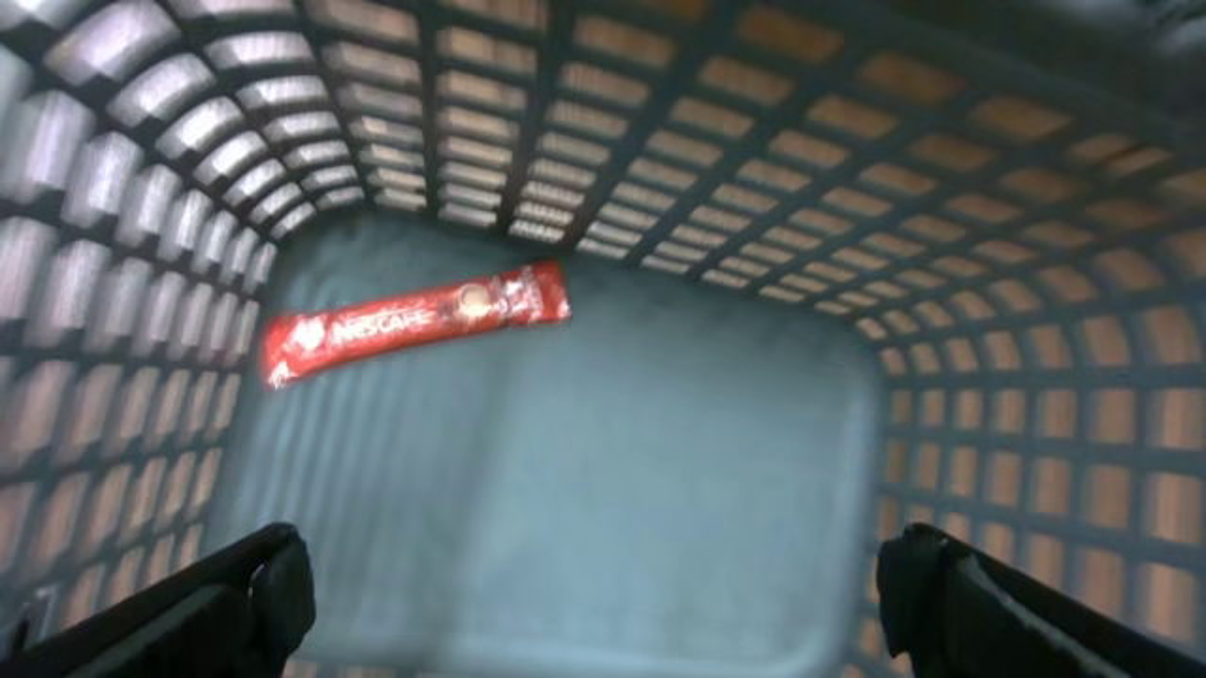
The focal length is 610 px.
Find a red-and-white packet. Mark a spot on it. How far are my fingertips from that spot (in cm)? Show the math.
Where the fingertips would meet: pixel (598, 556), depth ~ 9.5 cm
Red-and-white packet: pixel (321, 339), depth ~ 30.9 cm
Ahead = object depth - fingertip depth = 30.9 - 9.5 = 21.4 cm
Right of the fingertips ~ -14.3 cm
Down from the fingertips ~ -3.4 cm
Straight-line distance = sqrt(ahead**2 + right**2 + down**2) = sqrt(21.4**2 + (-14.3)**2 + (-3.4)**2) = 26.0 cm
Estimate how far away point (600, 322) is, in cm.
35.2
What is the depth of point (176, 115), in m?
0.197
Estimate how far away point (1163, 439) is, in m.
0.234
